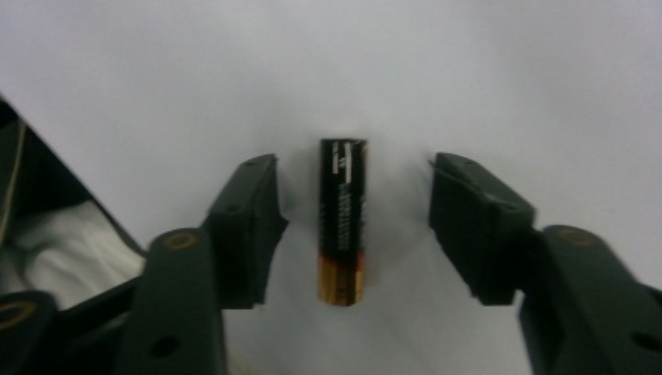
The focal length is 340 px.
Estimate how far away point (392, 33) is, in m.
0.103
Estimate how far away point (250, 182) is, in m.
0.082
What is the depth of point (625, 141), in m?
0.103
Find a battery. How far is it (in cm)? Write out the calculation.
Pixel: (341, 221)
Opposite edges: (339, 305), (343, 139)
Size in pixels = sqrt((343 - 339)**2 + (305 - 139)**2) = 166 px
True size ~ 5.1 cm
Distance from the camera = focal length * true size / size in pixels = 340 * 5.1 / 166 = 10.4 cm
